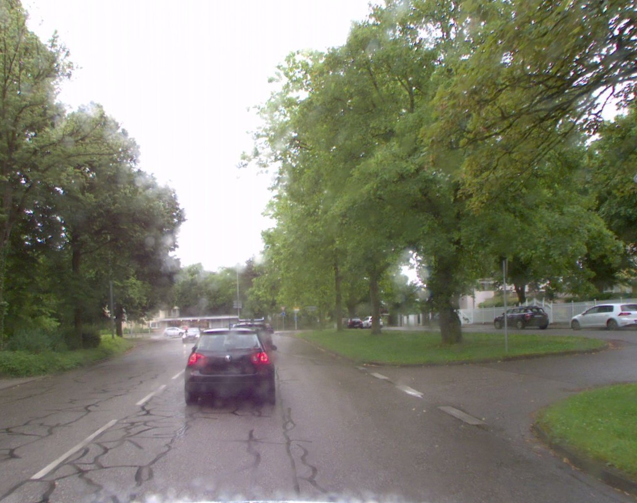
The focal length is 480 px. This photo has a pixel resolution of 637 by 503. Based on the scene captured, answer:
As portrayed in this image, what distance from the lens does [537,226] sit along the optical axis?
17.3 meters

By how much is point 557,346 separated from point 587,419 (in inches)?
426

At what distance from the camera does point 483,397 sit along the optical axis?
9299 mm

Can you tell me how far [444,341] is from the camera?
794 inches

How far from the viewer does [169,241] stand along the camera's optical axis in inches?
966

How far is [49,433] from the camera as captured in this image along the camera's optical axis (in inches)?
235

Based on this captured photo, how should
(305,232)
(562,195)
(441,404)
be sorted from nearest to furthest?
(441,404) < (562,195) < (305,232)

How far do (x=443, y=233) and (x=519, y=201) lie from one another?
2.81 metres

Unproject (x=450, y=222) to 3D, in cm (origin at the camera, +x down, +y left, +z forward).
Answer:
(-95, -475, 1938)

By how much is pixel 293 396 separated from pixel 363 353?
10567 millimetres

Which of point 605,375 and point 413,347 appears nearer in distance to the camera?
point 605,375

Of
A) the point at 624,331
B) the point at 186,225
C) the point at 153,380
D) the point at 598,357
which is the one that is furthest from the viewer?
the point at 186,225

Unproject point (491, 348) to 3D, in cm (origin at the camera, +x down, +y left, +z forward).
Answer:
(342, -587, 1757)

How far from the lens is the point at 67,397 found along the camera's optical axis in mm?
9602

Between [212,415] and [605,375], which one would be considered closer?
[212,415]

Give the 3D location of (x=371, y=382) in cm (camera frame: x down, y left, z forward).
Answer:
(321, -123, 1183)

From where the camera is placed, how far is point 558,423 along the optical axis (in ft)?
21.1

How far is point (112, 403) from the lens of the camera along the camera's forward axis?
28.2 feet

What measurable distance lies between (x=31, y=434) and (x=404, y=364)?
1265cm

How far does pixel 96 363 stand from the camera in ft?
66.0

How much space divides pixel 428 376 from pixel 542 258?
716 centimetres

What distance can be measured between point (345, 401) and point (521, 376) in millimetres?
4815
